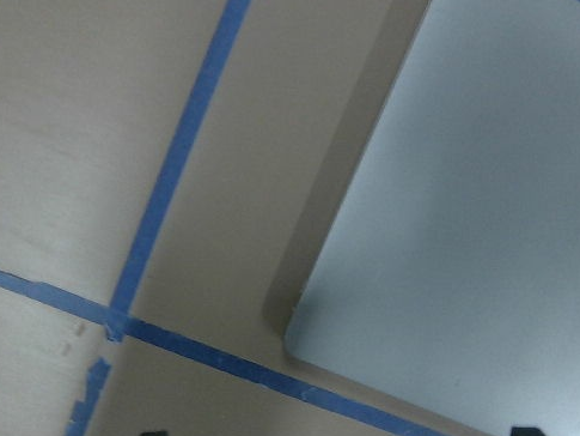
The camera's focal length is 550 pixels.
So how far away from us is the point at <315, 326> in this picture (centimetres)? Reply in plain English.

Relative to the camera, the point at <315, 326> sits at a depth of 28 cm.

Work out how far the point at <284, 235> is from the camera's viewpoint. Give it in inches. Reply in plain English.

Relative to the camera, the point at <284, 235> sits at a depth of 11 in.

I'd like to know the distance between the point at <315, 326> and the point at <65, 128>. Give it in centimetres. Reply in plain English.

The direct distance between the point at <315, 326> and the point at <65, 128> works out to 16 cm.

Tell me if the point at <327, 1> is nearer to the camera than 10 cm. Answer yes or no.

no

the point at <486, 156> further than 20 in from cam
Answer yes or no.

no

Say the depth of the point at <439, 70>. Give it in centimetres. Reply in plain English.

The camera is separated from the point at <439, 70> by 27 cm.

